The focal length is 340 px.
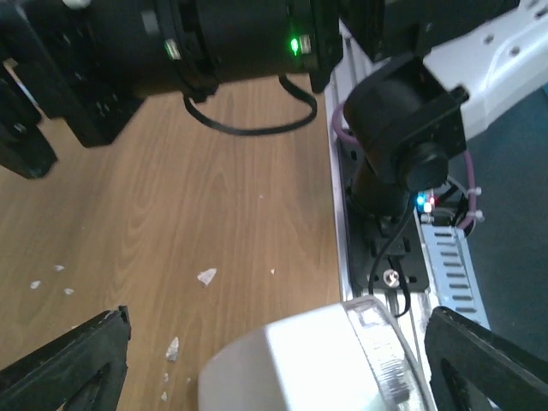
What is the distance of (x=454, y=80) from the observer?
0.22 m

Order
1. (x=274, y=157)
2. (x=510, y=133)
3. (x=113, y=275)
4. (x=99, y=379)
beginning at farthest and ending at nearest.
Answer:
(x=510, y=133), (x=274, y=157), (x=113, y=275), (x=99, y=379)

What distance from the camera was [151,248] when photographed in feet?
1.04

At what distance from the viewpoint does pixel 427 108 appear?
218 mm

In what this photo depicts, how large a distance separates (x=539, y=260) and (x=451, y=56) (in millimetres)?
235

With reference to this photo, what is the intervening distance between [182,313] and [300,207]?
15.4cm

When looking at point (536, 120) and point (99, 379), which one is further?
point (536, 120)

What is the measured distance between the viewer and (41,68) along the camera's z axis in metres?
0.14

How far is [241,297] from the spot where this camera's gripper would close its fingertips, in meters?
0.21

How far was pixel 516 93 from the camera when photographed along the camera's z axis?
22.4 cm

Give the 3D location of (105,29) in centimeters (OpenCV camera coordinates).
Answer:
(-7.5, -8.0, 14.8)

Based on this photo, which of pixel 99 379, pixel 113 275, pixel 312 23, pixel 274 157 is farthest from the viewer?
pixel 274 157

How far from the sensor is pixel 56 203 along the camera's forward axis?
1.110 ft

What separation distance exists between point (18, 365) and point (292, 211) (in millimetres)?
294

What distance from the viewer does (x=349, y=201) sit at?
0.34m

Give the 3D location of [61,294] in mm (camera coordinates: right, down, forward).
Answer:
(-183, 75, 289)

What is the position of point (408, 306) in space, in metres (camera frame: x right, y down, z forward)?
(0.118, 0.085, 0.290)

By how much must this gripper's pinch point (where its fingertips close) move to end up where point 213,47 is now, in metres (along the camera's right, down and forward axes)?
(-0.027, -0.105, 0.051)

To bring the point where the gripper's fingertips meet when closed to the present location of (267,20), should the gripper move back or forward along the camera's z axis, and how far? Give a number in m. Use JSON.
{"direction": "forward", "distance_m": 0.042}

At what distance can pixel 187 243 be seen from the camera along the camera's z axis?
12.68 inches

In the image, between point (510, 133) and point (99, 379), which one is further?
point (510, 133)

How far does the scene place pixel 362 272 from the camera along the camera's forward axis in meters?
0.31

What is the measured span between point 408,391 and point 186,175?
0.32 metres

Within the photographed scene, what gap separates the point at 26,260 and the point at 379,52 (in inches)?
13.18

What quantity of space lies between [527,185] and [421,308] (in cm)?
21.5

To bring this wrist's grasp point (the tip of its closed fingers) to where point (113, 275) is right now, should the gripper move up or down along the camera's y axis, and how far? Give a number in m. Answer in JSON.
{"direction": "down", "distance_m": 0.025}

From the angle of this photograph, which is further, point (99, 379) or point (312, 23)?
point (312, 23)
